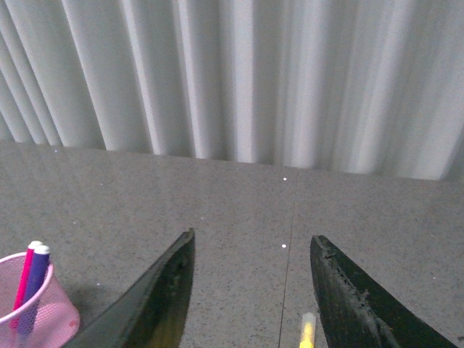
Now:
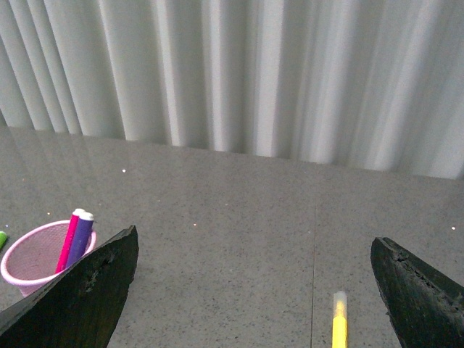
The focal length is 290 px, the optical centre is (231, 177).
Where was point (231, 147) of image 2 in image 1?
[213, 154]
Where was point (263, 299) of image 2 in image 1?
[231, 323]
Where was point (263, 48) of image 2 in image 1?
[236, 53]
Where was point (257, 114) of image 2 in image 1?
[235, 120]
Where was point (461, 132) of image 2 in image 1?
[442, 133]
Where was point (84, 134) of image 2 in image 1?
[64, 145]
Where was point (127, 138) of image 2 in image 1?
[108, 148]
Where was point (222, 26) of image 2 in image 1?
[193, 32]
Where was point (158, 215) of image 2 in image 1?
[132, 232]
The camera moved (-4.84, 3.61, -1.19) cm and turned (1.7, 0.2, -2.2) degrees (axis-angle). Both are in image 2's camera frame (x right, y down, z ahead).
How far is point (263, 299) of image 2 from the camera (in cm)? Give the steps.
In image 1: (231, 323)
Lens distortion: small
Without the rotation = (231, 323) rotated by (-1.7, -0.2, 2.2) degrees = (224, 334)
Disparity in x = 224 - 263 = -39 px
Pixels from centre = 224 - 231 = -7 px
Depth = (focal length × move right - pixels from centre × move ahead) / disparity = (290 × (-4.84) - (-7) × (-1.19)) / (-39) = (-1403.6 - 8.33) / (-39) = -1411.93 / (-39) = 36.2 cm
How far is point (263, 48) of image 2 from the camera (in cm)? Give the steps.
In image 1: (236, 53)
Lens distortion: small
Without the rotation = (236, 53) rotated by (-1.7, -0.2, 2.2) degrees = (239, 63)
Disparity in x = 239 - 263 = -24 px
Pixels from centre = 239 - 231 = 8 px
Depth = (focal length × move right - pixels from centre × move ahead) / disparity = (290 × (-4.84) - 8 × (-1.19)) / (-24) = (-1403.6 - (-9.52)) / (-24) = -1394.08 / (-24) = 58.1 cm
